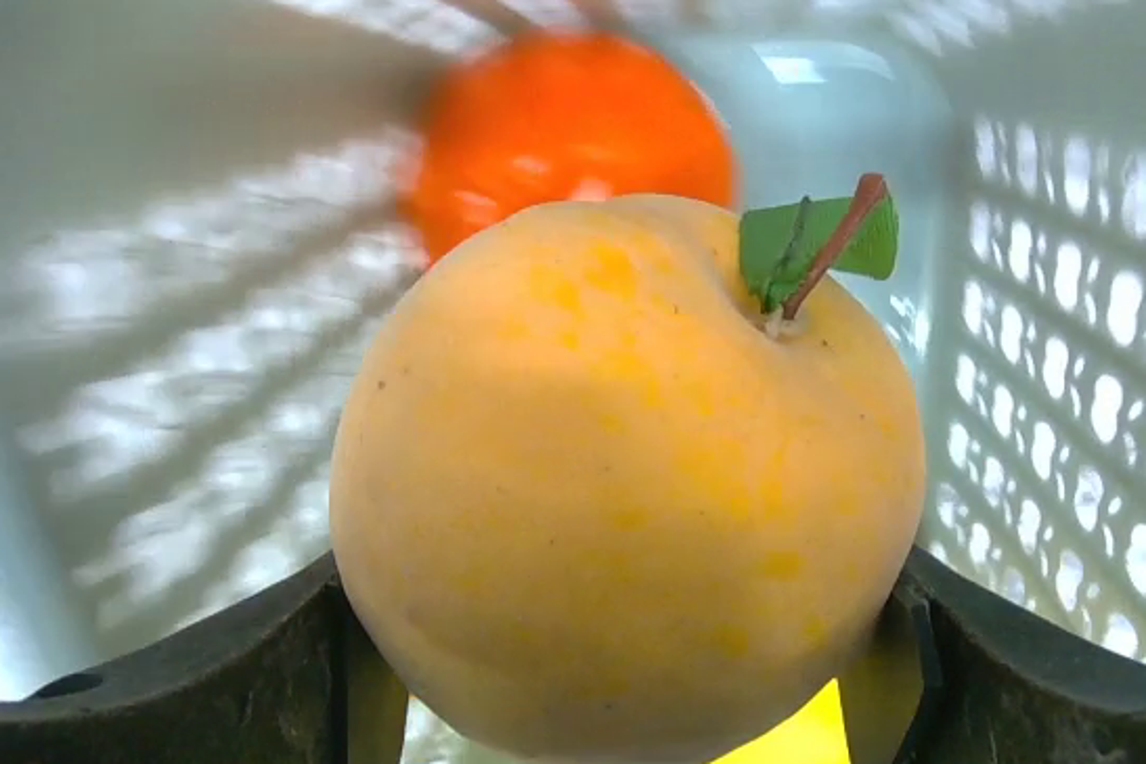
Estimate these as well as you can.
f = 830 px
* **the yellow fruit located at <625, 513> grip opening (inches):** 3
